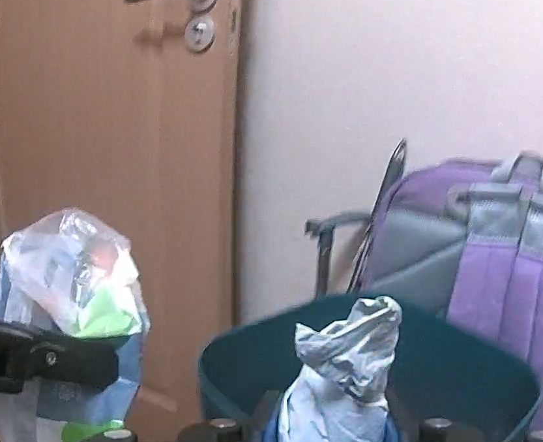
Give me the depth of the spot at pixel [368, 122].
Answer:
26.5 in
Please report the distance between the lens and the spot at pixel [250, 273].
Answer:
35.0 in
From where the camera stands, is the spot at pixel [12, 211] or the spot at pixel [360, 252] closer?
Answer:
the spot at pixel [360, 252]
